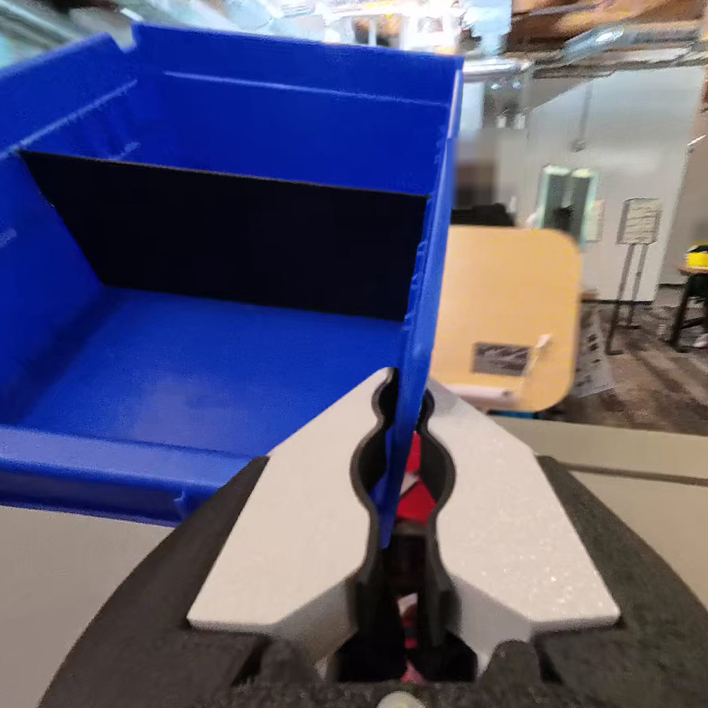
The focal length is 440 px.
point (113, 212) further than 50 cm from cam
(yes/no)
No.

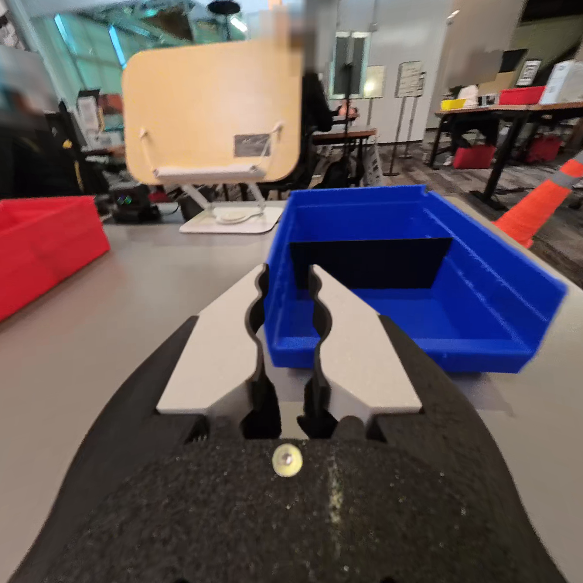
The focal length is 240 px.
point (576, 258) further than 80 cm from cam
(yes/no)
Yes.

